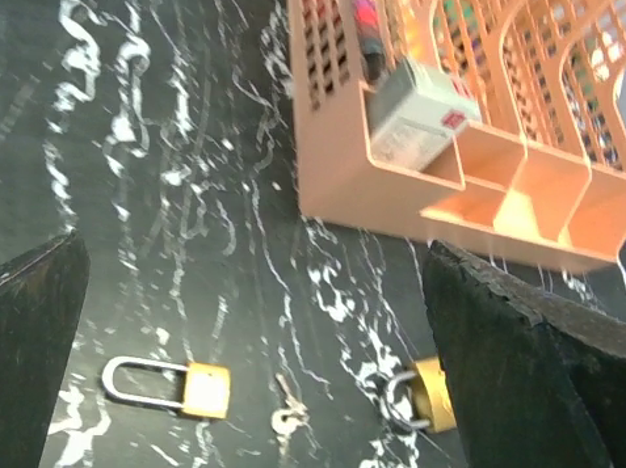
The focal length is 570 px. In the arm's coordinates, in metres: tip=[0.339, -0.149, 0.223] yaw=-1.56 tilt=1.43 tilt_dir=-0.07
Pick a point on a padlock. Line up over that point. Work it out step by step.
Padlock: pixel (206, 391)
Going straight down, the gripper lands at: (77, 384)
Error right in the image ≈ 0.071 m
Error up in the image ≈ 0.001 m
Image right, in the arm's axes = (cos(yaw), sin(yaw)) = (cos(-1.56), sin(-1.56)) = (0.011, -1.000)
Image up, in the arm's axes = (-sin(yaw), cos(yaw)) = (1.000, 0.011)
Move = error right × image right + error up × image up = 0.071 × (0.011, -1.000) + 0.001 × (1.000, 0.011) = (0.002, -0.071) m
New position = tip + move = (0.339, -0.149) + (0.002, -0.071) = (0.341, -0.220) m
Distance to move = √(0.002² + (-0.071)²) = 0.071 m
Lined up before the move (within 0.02 m)? 0.071 ≥ 0.02, so no
